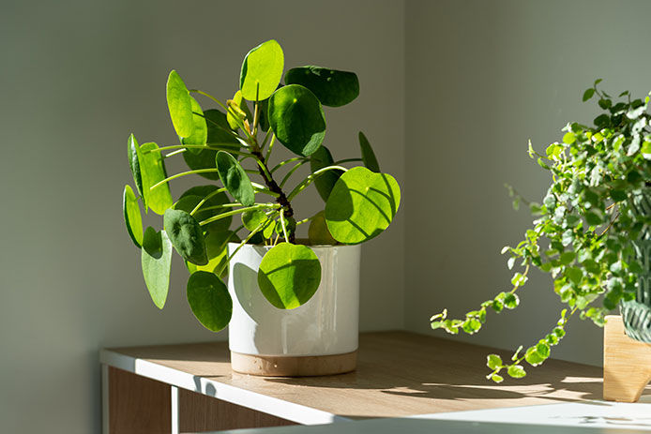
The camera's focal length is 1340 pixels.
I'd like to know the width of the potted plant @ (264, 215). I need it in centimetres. 28.3 cm.
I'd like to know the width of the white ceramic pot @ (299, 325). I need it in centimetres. 14.0 cm.
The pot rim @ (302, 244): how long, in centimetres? 14.4 cm.
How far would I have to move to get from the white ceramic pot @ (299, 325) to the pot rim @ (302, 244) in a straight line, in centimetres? 9.4 cm.
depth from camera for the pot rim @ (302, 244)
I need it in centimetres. 144.5 cm.
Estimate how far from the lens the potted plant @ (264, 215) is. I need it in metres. 1.395 m.
